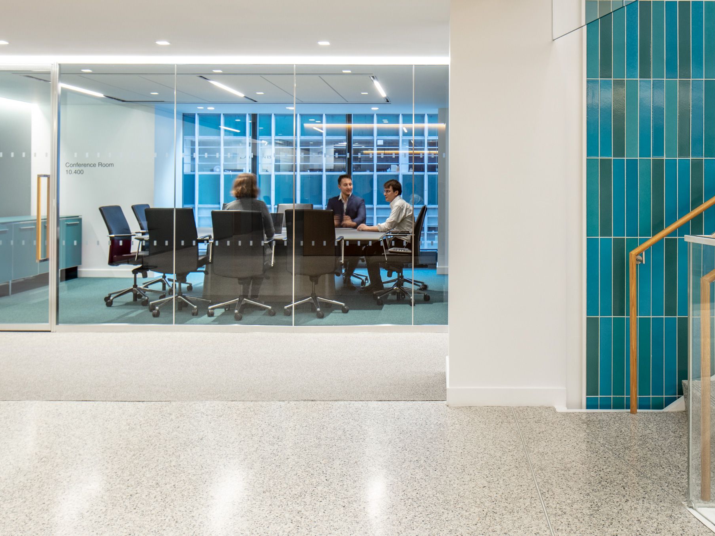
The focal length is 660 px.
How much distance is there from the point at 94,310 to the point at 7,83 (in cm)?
227

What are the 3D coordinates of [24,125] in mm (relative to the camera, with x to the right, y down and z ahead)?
(-3113, -1338, 6439)

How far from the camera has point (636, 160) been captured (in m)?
3.67

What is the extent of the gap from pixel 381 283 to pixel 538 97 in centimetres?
298

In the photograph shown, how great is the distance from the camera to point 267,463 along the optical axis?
307 centimetres

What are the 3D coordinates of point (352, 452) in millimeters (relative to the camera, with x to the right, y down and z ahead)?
(-20, 890, 3194)

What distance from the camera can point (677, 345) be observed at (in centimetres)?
371

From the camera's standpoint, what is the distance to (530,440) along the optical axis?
10.8 ft

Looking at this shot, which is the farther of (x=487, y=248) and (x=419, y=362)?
(x=419, y=362)

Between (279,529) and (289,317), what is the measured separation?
4031mm

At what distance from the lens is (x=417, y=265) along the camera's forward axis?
6287 mm

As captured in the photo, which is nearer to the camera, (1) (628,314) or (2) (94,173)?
(1) (628,314)

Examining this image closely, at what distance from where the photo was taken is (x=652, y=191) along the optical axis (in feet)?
12.0

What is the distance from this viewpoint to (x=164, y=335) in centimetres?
631

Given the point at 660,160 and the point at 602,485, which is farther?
the point at 660,160

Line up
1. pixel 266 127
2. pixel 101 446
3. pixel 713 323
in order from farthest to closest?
pixel 266 127, pixel 101 446, pixel 713 323

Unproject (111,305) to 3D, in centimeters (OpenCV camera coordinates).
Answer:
(-237, 37, 659)

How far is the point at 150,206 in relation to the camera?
6.44 metres

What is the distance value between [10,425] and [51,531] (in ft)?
4.66

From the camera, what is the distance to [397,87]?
20.2ft

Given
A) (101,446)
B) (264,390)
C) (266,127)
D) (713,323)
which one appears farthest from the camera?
(266,127)

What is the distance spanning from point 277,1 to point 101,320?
3.69 metres

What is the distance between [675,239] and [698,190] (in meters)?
0.31
